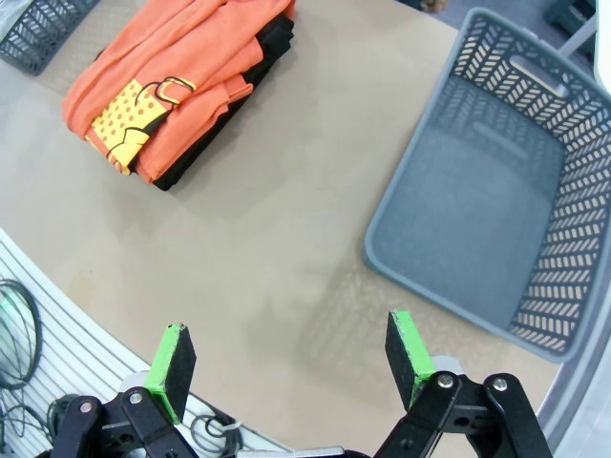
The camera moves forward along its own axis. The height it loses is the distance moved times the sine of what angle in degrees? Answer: 81 deg
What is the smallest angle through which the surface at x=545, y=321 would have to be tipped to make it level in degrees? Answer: 88 deg
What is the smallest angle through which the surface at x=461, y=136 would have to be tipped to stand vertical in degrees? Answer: 90 deg
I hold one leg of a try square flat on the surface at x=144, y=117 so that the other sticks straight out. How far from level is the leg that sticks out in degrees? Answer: 79 deg
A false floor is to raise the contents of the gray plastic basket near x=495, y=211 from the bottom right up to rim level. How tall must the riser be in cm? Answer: 12.2 cm
